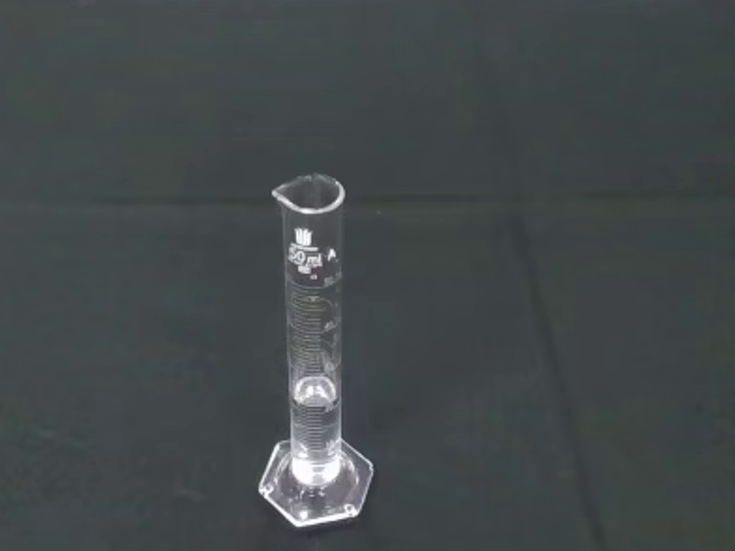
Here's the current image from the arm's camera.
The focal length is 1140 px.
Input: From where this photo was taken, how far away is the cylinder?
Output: About 542 mm.
